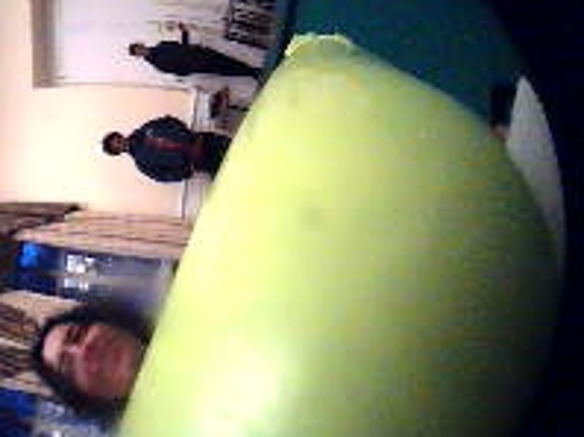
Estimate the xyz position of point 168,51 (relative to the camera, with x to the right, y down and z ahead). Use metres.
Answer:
(-1.077, -1.873, 1.905)

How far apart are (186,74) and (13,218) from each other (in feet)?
8.999

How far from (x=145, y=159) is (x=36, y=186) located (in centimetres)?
152.9

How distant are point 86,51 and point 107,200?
6.272 feet

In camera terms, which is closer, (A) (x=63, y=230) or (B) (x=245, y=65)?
(A) (x=63, y=230)

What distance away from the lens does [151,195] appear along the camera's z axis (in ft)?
7.739

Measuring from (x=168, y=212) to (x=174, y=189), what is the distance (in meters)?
0.312

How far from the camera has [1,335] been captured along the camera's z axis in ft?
2.696

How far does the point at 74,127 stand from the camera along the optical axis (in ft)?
5.495

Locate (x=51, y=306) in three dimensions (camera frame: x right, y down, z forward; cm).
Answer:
(-251.1, 100.1, 138.8)

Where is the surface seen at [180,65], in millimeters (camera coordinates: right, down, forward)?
(-1011, -1729, 2045)

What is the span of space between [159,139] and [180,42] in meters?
1.277

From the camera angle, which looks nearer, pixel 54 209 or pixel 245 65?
pixel 54 209

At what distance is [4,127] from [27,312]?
7.861ft

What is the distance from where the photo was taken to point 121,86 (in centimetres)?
191.5

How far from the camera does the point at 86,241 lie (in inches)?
69.48

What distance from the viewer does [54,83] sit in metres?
1.415

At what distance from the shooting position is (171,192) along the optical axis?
8.190 feet

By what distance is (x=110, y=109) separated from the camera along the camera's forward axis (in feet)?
6.204

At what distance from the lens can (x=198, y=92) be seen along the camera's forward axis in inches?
94.91
